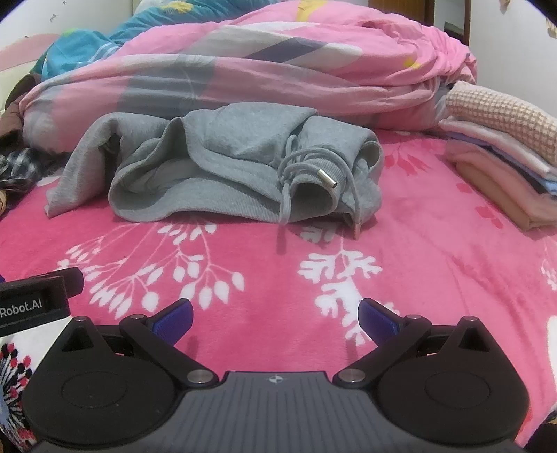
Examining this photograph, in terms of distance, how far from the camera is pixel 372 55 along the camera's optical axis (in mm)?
394

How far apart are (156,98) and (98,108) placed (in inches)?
5.07

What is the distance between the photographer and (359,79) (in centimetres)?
43.0

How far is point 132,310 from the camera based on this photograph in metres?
0.197

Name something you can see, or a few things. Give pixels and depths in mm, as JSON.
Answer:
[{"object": "crumpled grey hoodie", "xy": [240, 167], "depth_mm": 309}]

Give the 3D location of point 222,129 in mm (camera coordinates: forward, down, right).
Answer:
(333, -153, -74)

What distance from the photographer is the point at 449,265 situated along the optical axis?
240 mm

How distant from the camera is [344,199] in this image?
0.249 metres

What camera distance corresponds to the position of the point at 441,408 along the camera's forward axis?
41mm

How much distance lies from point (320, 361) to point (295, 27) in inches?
24.05

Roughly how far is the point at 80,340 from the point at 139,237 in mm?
229

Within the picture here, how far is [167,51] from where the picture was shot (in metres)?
0.341

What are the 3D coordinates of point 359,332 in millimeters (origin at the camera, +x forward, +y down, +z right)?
(185, 71, 65)

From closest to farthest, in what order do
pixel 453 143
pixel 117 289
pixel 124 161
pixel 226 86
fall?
1. pixel 117 289
2. pixel 124 161
3. pixel 226 86
4. pixel 453 143

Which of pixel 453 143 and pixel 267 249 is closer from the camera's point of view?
pixel 267 249

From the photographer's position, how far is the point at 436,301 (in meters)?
0.203

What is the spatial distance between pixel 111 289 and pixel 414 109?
71.9 centimetres

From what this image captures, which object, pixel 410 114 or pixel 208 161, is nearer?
pixel 208 161
